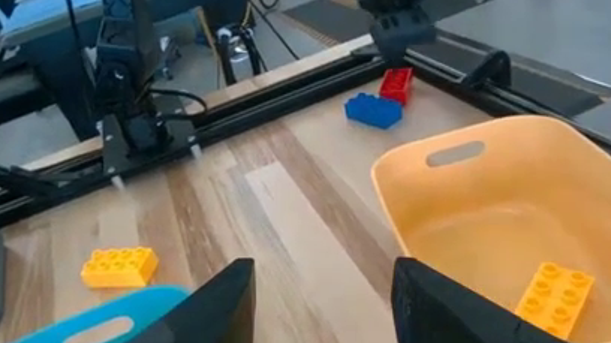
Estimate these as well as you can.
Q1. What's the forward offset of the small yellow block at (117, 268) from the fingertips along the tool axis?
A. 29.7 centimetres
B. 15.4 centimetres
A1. A. 29.7 centimetres

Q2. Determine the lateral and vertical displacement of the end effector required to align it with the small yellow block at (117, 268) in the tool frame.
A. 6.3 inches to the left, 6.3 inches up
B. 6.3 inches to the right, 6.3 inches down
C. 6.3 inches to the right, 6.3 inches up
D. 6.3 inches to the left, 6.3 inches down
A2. D. 6.3 inches to the left, 6.3 inches down

